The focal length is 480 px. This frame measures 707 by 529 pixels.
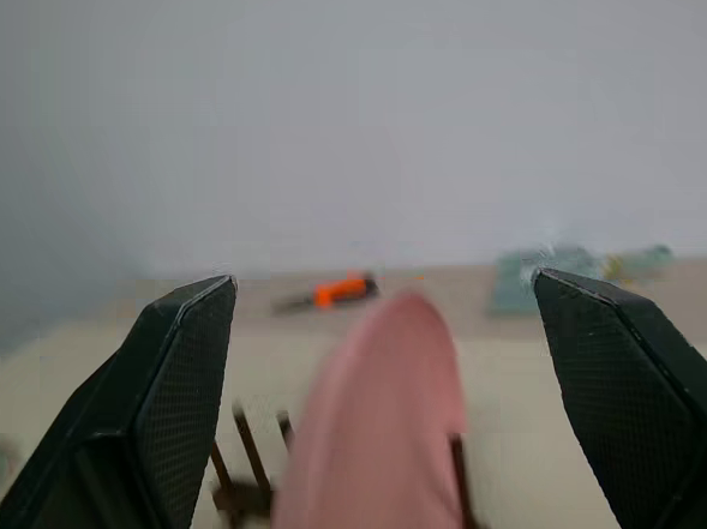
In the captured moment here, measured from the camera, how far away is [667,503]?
65mm

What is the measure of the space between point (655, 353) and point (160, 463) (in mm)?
70

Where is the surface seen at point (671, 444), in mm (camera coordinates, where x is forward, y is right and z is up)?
(63, 42, -24)

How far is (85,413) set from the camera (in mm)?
59

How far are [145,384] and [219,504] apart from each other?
33.7cm

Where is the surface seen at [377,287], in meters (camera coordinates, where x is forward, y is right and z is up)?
(0.667, 0.033, -0.032)

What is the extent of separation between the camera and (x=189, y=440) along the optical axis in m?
0.073

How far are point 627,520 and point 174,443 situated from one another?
68 millimetres

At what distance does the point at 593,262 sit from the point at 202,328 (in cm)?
57.1

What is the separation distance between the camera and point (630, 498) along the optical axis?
2.80 inches

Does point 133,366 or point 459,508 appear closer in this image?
point 133,366

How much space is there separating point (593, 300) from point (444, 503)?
22.1 cm

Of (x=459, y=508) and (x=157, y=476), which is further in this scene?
(x=459, y=508)

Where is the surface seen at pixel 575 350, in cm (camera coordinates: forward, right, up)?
(8.7, 4.0, -1.6)

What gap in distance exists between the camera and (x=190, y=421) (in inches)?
2.92

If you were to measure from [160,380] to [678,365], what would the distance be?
2.77 inches

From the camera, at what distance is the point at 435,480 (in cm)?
25.6

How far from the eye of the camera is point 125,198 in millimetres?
859

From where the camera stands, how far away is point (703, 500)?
6.0 cm

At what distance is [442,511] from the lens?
0.260 meters
